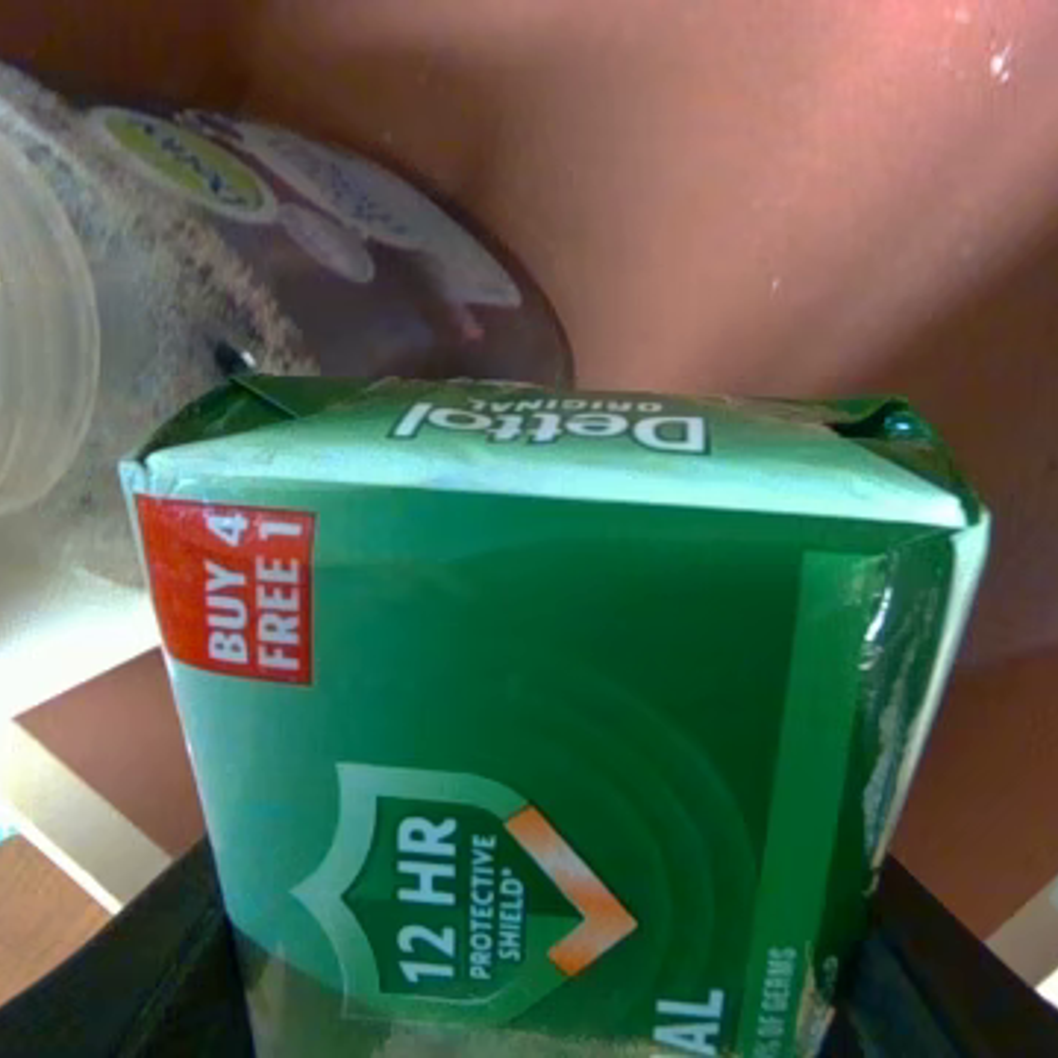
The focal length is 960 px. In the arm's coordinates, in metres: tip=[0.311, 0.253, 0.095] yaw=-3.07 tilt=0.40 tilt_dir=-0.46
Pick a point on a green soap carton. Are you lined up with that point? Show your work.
Green soap carton: pixel (565, 618)
Where the gripper would land: (544, 874)
Error right in the image ≈ 0.012 m
Error up in the image ≈ 0.037 m
Image right, in the arm's axes = (cos(yaw), sin(yaw)) = (cos(-3.07), sin(-3.07)) = (-0.997, -0.072)
Image up, in the arm's axes = (-sin(yaw), cos(yaw)) = (0.072, -0.997)
Move = error right × image right + error up × image up = 0.012 × (-0.997, -0.072) + 0.037 × (0.072, -0.997) = (-0.009, -0.038) m
Target = tip + move = (0.311, 0.253) + (-0.009, -0.038) = (0.302, 0.215) m
Distance to move = √((-0.009)² + (-0.038)²) = 0.039 m
Lined up (within 0.02 m)? 0.039 ≥ 0.02, so no
